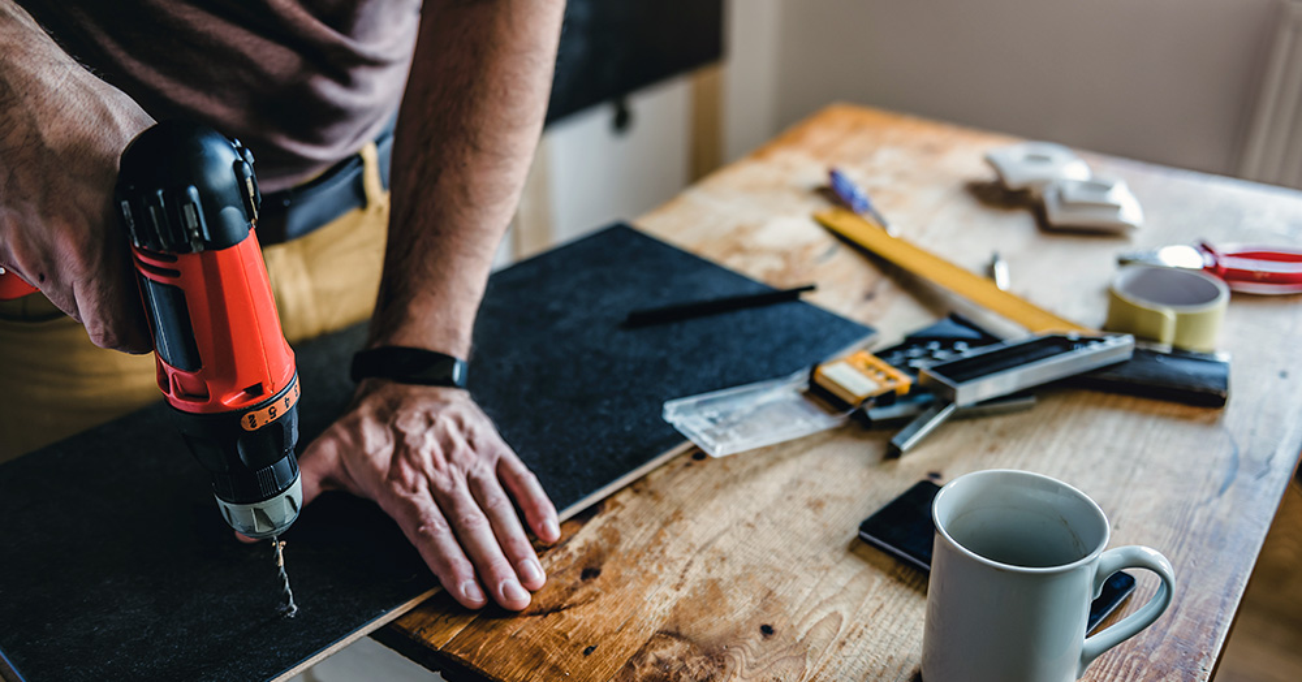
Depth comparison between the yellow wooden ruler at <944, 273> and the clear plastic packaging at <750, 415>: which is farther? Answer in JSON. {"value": "yellow wooden ruler"}
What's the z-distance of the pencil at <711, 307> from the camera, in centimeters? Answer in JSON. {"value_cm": 96.7}
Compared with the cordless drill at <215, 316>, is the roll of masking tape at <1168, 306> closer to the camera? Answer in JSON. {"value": false}
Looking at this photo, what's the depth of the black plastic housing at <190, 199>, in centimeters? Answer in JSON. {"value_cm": 57.2}
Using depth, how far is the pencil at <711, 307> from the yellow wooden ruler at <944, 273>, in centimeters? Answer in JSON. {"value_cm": 19.7}
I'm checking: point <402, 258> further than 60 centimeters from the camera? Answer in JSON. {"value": true}
